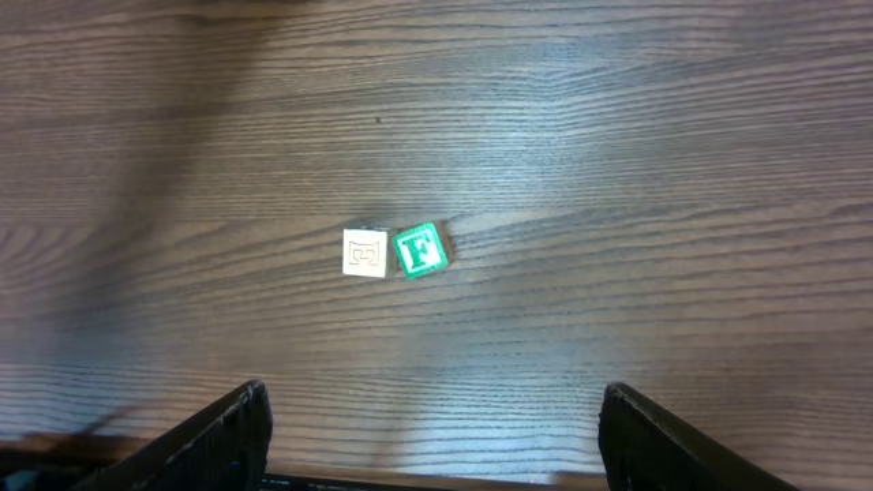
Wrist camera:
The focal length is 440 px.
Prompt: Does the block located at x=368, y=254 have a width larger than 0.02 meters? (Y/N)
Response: Y

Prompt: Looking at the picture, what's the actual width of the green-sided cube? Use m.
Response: 0.030 meters

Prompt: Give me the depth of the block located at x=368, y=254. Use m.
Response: 0.291 meters

